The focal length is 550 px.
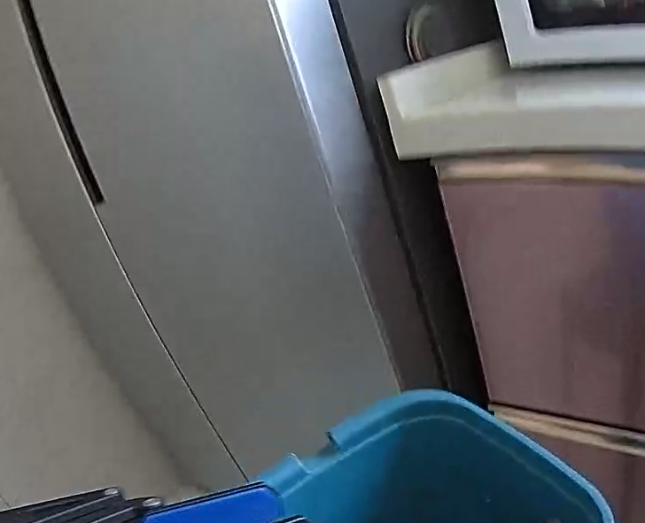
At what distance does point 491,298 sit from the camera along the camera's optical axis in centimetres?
57.8

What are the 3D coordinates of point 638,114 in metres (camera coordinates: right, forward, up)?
(0.244, 0.382, 0.136)

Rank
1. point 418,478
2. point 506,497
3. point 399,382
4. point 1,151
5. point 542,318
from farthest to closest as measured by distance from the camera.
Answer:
point 1,151, point 399,382, point 542,318, point 418,478, point 506,497

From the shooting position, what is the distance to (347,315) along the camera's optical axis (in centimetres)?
59.7

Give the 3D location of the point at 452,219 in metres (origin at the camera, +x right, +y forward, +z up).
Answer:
(0.134, 0.563, 0.046)

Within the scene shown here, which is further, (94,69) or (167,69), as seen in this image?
(94,69)

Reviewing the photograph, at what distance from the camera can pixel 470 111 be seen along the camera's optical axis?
49.0cm

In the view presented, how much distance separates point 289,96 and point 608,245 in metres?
0.32

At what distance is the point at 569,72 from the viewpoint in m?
0.58

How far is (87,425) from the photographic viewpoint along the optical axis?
1.28 m

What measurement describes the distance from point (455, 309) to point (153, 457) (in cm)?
109.6

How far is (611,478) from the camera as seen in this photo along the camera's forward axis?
1.879 feet

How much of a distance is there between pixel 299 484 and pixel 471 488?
117 millimetres

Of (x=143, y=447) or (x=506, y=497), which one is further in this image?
(x=143, y=447)

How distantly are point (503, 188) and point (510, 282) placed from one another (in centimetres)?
10.9

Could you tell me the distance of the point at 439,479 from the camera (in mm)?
349

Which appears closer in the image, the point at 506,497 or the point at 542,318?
the point at 506,497

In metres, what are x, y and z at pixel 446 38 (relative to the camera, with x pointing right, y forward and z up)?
(0.136, 0.626, 0.284)

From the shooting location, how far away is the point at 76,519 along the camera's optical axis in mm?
172

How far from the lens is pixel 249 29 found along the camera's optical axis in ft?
1.59

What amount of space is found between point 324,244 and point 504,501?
1.080 feet

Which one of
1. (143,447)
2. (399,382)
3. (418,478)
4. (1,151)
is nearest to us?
(418,478)

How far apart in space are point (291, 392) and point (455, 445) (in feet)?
1.50
